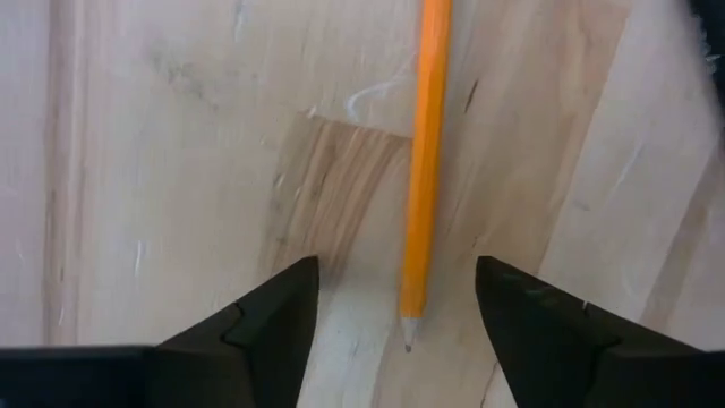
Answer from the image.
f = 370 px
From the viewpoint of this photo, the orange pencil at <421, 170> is 0.101 m away.
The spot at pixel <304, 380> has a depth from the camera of 0.116 m.
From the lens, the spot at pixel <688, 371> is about 0.044 m away.
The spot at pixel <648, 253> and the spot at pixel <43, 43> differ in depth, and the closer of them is the spot at pixel <43, 43>.
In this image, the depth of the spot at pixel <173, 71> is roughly 0.090 m.
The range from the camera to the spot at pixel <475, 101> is 0.100 m.
